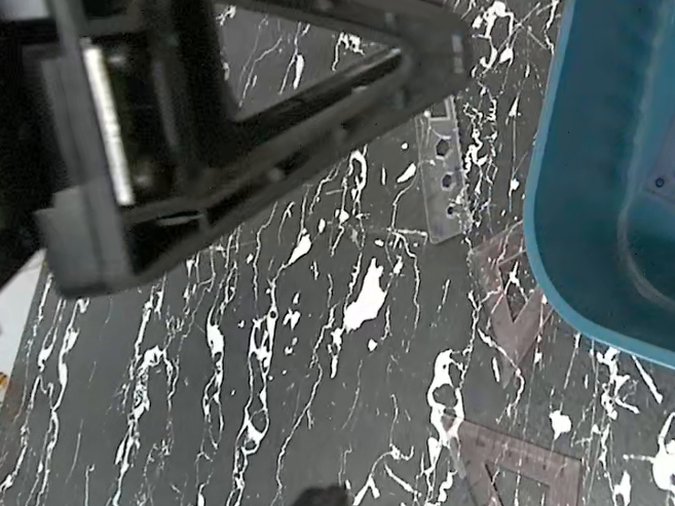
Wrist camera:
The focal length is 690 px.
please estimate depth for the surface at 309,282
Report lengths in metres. around 0.483m
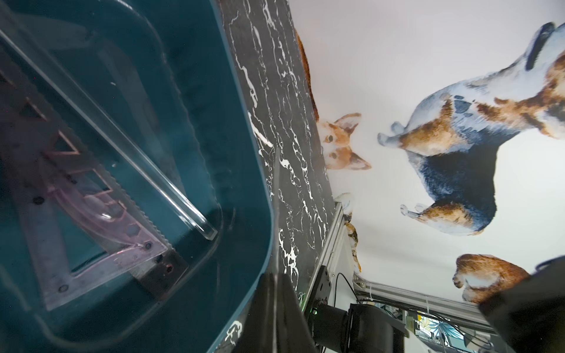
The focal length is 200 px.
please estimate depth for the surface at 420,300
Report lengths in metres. around 0.585m
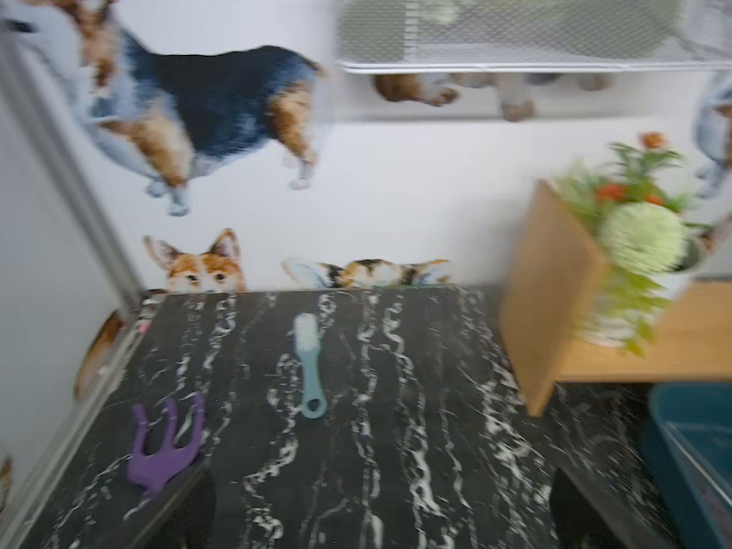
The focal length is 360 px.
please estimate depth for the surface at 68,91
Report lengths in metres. around 0.465m
